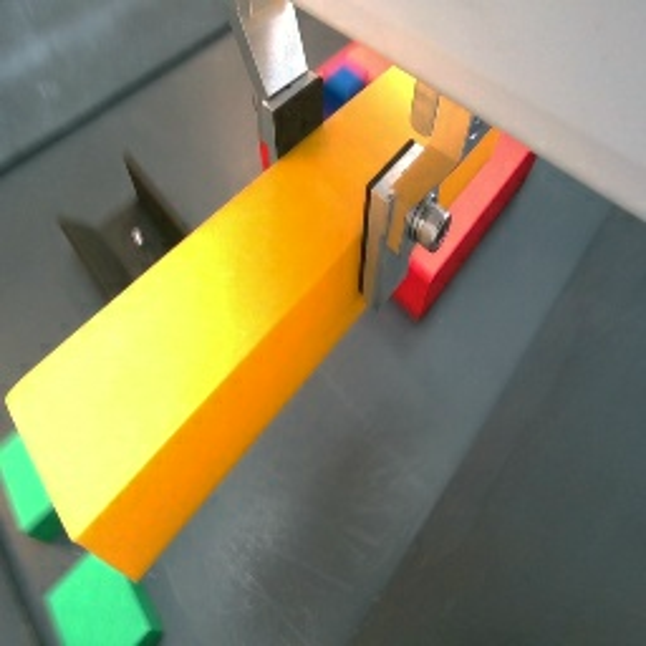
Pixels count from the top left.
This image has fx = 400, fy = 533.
**Question:** Which lies at the greater depth: pixel column 533, row 624 or pixel column 36, row 112?
**Answer:** pixel column 36, row 112

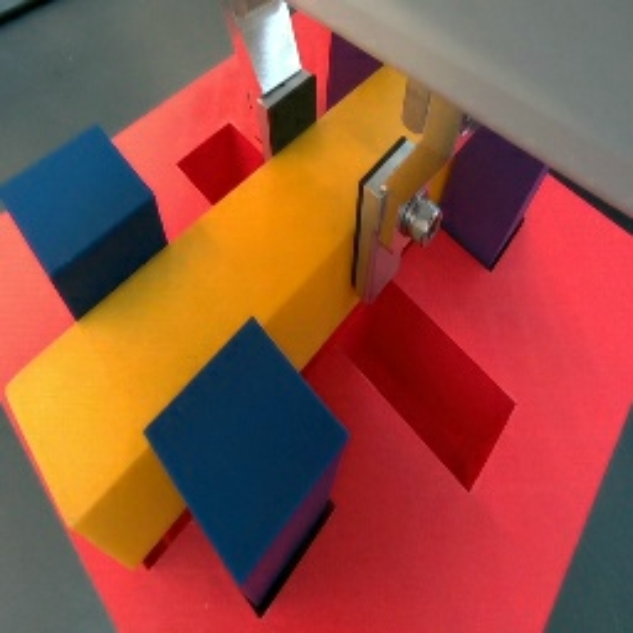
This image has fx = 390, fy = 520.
**Question:** Which lies at the greater depth: pixel column 119, row 87 or pixel column 335, row 174?
**Answer:** pixel column 119, row 87

